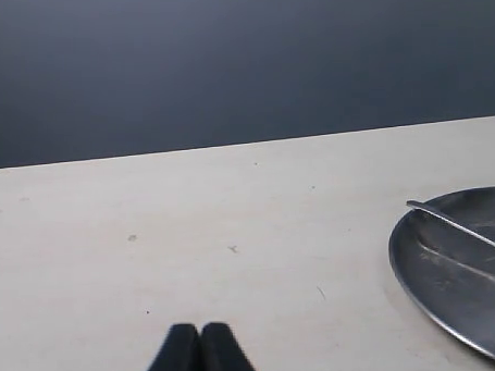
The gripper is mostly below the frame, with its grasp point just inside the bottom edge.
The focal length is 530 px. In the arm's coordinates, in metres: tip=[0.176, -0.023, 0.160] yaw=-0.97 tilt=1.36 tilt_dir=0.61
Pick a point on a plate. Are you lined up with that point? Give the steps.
Plate: pixel (456, 280)
Going straight down, the gripper lands: below the picture
Gap right in the picture ~ 0.196 m
Gap up in the picture ~ 0.249 m
Picture right, in the arm's axes = (cos(yaw), sin(yaw)) = (cos(-0.97), sin(-0.97)) = (0.565, -0.825)
Picture up, in the arm's axes = (-sin(yaw), cos(yaw)) = (0.825, 0.565)
Move = gap right * picture right + gap up * picture up = 0.196 * (0.565, -0.825) + 0.249 * (0.825, 0.565) = (0.316, -0.021) m
New position = tip + move = (0.176, -0.023) + (0.316, -0.021) = (0.492, -0.044) m
Distance to move = sqrt(0.316**2 + (-0.021)**2) = 0.317 m
Lined up (within 0.02 m)? 0.317 >= 0.02, so no
